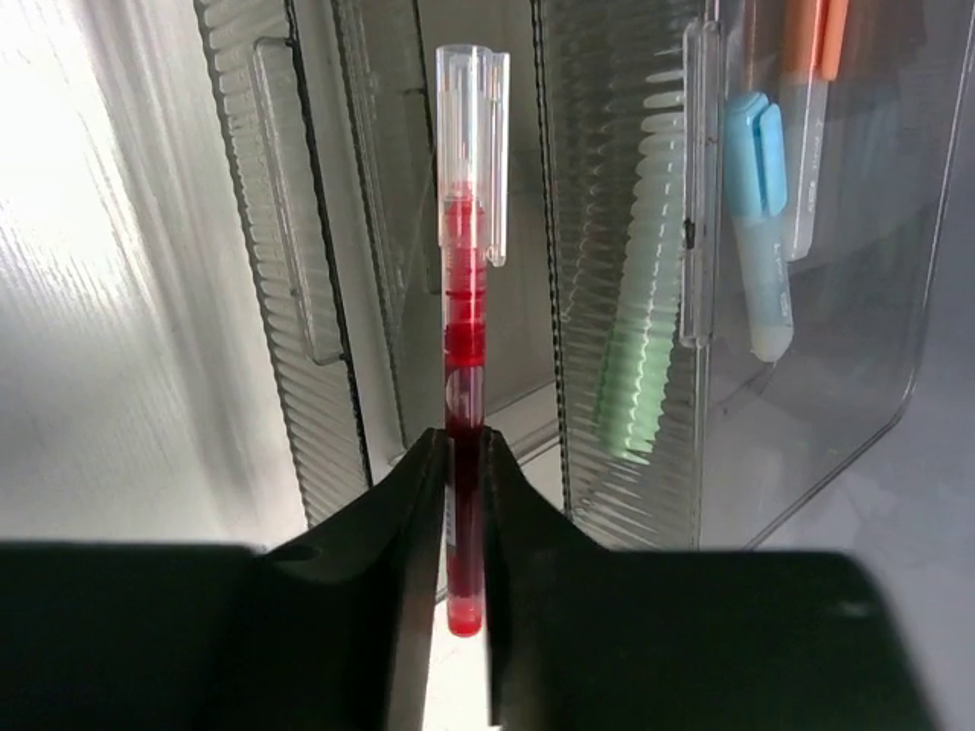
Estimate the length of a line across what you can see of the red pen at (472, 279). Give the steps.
True span ≈ 14.3 cm
Endpoints: (472, 46), (472, 634)
Span in the image = 634 − 46 = 588 px
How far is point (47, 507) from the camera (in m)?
0.199
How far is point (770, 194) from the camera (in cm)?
23.2
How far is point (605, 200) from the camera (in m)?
0.158
